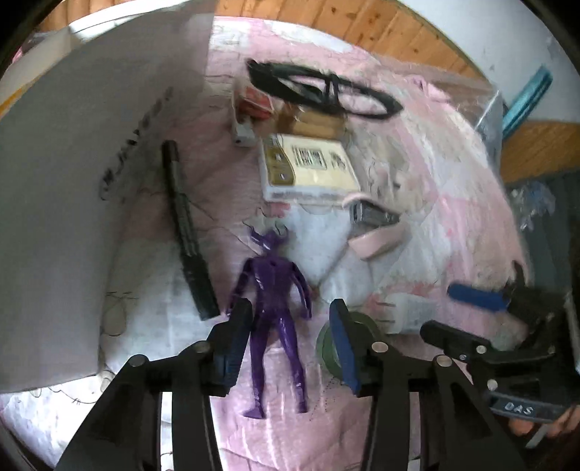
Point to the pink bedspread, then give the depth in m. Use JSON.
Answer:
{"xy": [454, 203], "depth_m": 0.274}

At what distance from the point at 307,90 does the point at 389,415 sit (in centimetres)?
19.3

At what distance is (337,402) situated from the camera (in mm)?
123

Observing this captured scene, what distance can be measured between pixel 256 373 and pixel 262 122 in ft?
0.694

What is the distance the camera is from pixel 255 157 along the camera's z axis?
0.188m

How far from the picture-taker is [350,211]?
0.624 ft

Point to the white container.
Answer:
(82, 203)

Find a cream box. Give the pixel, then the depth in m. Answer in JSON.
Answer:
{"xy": [310, 169], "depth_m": 0.168}

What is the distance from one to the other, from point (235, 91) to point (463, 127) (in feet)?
2.213

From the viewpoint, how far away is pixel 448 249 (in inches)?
8.85

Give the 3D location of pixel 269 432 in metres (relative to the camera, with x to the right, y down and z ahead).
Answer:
(-0.013, 0.128, 0.103)

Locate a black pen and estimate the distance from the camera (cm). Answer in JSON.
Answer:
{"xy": [186, 232], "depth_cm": 13.6}

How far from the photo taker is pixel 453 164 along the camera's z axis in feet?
1.106

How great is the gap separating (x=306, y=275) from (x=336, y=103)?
0.143 meters

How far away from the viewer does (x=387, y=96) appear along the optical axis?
175 mm

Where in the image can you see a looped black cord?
(323, 92)

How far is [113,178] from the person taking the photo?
9.7cm

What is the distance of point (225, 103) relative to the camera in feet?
0.687

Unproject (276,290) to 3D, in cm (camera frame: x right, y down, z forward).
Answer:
(-0.8, 3.5, 13.9)

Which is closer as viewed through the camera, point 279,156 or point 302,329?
point 302,329

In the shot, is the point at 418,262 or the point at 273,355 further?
the point at 418,262

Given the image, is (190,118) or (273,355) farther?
(190,118)
